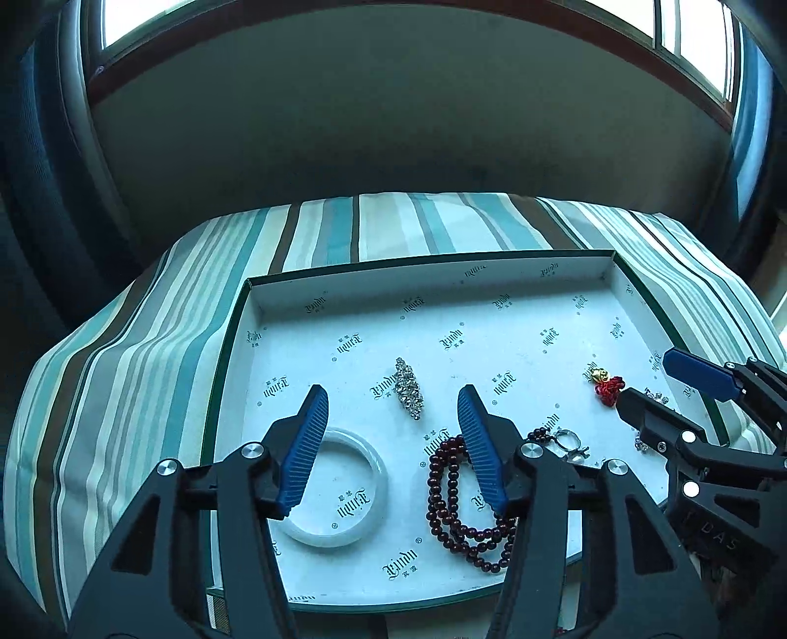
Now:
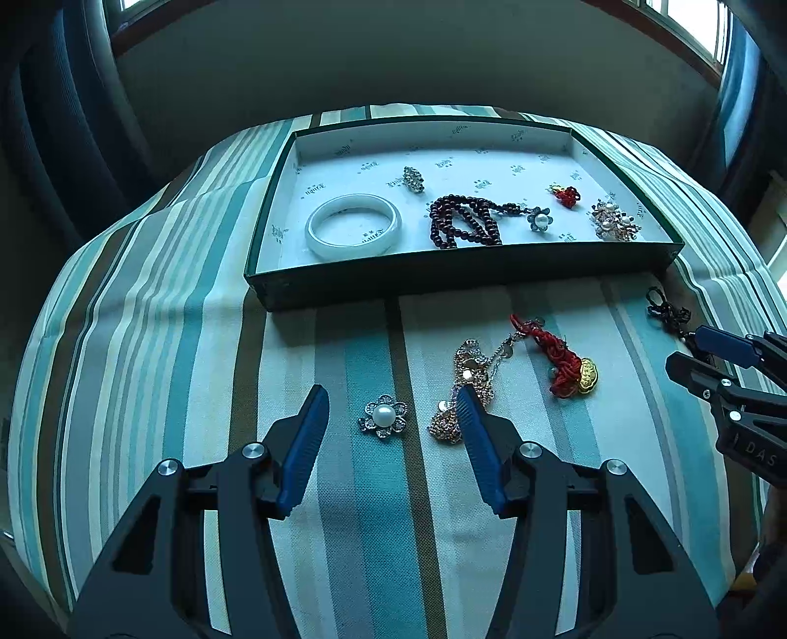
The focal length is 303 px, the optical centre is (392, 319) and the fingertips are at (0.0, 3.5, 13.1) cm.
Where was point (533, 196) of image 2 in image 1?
[567, 397]
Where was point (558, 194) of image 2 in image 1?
[599, 386]
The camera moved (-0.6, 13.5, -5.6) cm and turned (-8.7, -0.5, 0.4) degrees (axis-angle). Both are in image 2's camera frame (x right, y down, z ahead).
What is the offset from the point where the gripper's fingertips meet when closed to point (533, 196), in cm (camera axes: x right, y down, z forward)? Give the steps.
In image 1: (567, 397)
Lens distortion: too large to triangulate
Depth ≈ 23.7 cm
Right of the camera ≈ 12.7 cm
Down from the camera ≈ -11.1 cm
Offset = (right, down, depth) - fingertips = (12.7, -11.1, 23.7) - (0.0, 3.5, 13.1) = (12.7, -14.6, 10.6) cm
Between the fingers? no
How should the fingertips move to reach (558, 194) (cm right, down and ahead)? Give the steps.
In image 1: (599, 386)
Lens distortion: too large to triangulate
Depth ≈ 22.9 cm
Right of the camera ≈ 15.1 cm
Down from the camera ≈ -11.4 cm
Offset = (right, down, depth) - fingertips = (15.1, -11.4, 22.9) - (0.0, 3.5, 13.1) = (15.1, -14.9, 9.8) cm
Between the fingers? no
